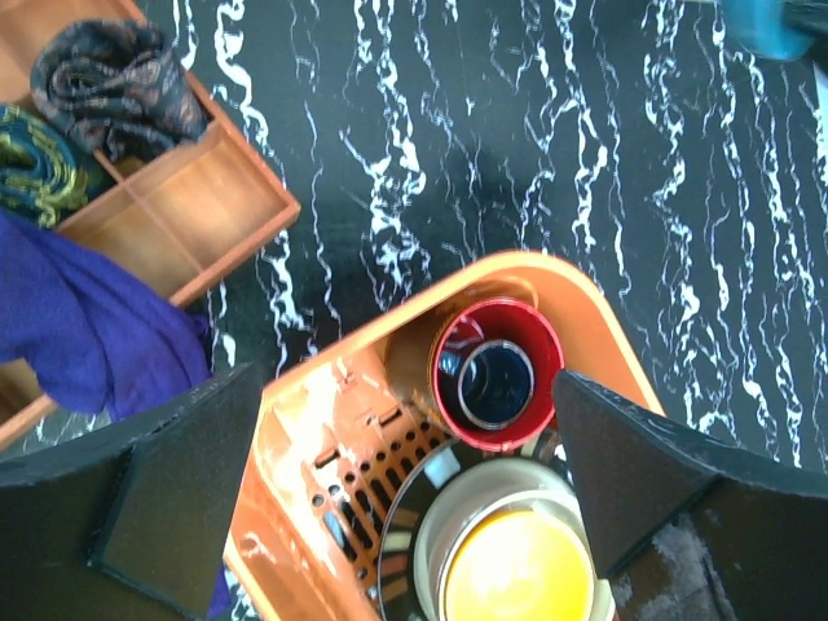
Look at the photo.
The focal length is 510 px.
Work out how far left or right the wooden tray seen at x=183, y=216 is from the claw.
19.0 centimeters to the left
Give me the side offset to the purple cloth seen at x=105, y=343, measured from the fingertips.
20.6 centimeters to the left
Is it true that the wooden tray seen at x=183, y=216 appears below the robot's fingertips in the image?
no
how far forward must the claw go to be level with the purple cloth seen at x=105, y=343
11.9 centimeters
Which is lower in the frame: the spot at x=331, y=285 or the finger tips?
the finger tips
